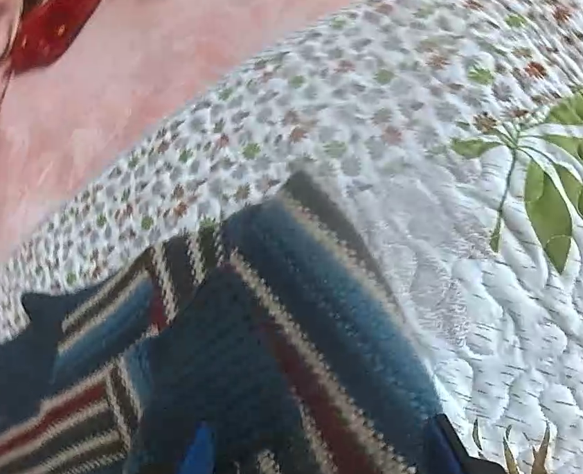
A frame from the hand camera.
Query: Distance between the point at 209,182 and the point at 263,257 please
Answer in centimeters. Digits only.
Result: 9.4
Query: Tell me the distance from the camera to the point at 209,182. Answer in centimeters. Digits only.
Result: 30.0
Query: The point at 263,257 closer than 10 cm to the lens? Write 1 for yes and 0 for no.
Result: 0
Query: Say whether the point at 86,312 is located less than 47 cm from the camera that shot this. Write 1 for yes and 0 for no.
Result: 1
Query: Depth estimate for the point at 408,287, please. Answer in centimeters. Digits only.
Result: 20.6
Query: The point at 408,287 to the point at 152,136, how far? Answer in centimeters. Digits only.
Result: 25.8
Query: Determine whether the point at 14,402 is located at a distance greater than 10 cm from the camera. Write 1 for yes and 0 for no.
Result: 1
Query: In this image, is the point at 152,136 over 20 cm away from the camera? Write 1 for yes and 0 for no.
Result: 1
